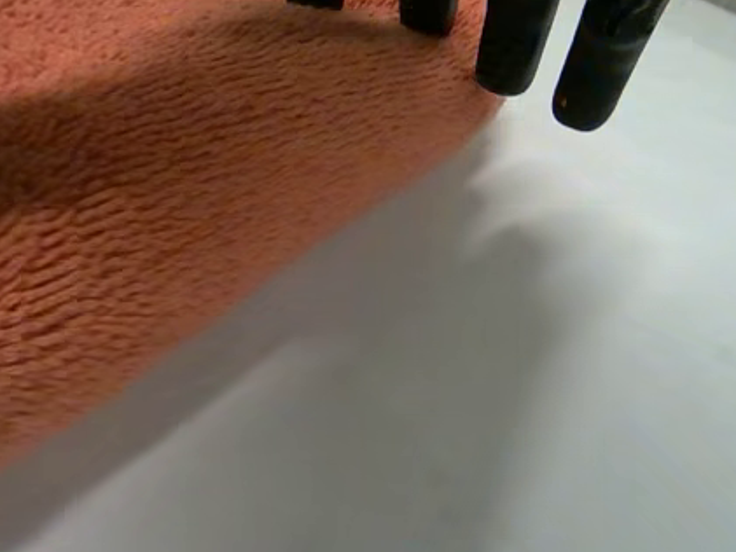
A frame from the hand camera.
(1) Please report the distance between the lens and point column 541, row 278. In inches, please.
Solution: 7.2 inches
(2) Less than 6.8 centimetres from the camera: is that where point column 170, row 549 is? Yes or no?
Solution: no
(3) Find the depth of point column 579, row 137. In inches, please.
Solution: 10.2 inches
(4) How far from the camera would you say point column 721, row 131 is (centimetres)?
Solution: 30.9 centimetres
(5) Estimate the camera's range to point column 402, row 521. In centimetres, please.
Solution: 11.5 centimetres
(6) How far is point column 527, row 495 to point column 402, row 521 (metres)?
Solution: 0.026 metres
